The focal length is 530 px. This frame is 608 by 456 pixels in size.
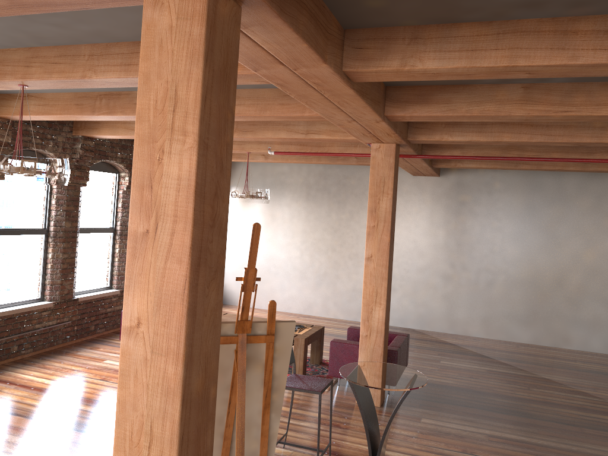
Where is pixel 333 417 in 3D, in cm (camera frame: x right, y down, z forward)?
(33, 233, 572)

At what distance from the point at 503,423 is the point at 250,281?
435 cm

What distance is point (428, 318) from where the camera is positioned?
10.5 meters

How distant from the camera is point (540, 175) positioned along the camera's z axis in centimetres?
993

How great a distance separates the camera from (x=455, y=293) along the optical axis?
10.4 m

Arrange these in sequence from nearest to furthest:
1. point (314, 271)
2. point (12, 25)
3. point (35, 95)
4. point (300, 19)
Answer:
point (300, 19) → point (12, 25) → point (35, 95) → point (314, 271)

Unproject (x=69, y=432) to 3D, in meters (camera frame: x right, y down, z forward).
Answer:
(-2.21, 2.16, 4.96)

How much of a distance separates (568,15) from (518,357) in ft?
23.9

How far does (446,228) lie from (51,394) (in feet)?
24.4

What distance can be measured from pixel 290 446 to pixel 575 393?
4340mm

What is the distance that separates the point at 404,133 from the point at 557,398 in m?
4.07

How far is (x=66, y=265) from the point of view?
780 centimetres

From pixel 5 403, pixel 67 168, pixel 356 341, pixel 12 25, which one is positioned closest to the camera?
pixel 12 25

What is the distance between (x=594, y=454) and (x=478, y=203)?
567 cm

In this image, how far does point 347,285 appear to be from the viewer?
436 inches

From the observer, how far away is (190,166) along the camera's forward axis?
1994 millimetres

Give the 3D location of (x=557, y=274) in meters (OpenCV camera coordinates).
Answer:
(4.72, 1.32, 9.77)

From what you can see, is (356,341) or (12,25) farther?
(356,341)

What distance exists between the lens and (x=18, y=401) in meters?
5.62

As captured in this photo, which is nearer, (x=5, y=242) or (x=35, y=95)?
(x=35, y=95)

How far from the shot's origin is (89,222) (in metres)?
8.48

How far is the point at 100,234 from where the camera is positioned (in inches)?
343
